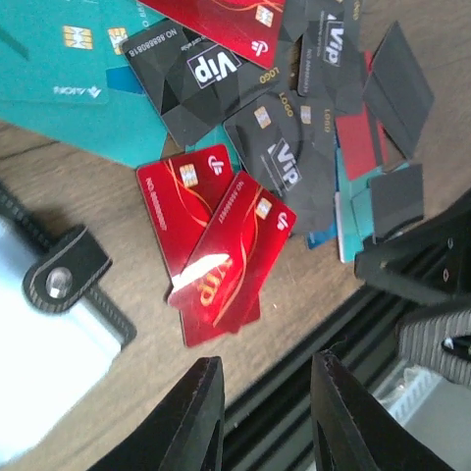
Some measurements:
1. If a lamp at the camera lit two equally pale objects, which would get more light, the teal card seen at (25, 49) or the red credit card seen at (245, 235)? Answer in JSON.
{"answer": "the teal card"}
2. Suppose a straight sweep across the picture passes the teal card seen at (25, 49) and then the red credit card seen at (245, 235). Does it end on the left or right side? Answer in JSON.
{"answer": "right"}
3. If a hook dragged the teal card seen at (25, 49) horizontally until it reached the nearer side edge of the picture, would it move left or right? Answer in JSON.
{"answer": "left"}
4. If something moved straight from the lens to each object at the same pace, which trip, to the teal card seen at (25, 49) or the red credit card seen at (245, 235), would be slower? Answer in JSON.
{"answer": "the red credit card"}
